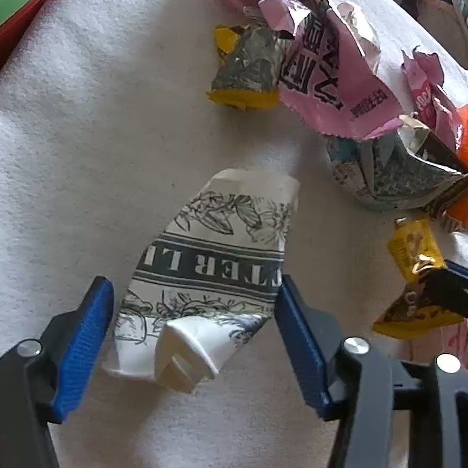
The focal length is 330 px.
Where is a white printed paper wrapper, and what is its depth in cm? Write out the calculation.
Location: (213, 270)
Edge pixels: (141, 256), (276, 296)
Span in pixels = sqrt((276 - 141)**2 + (296 - 256)**2) = 141 px
Actual span ~ 4.8 cm
Distance from the camera = focal length * actual span / span in pixels = 330 * 4.8 / 141 = 11.2 cm
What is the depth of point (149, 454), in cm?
11.2
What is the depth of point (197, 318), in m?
0.097
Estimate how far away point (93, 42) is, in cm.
14.7
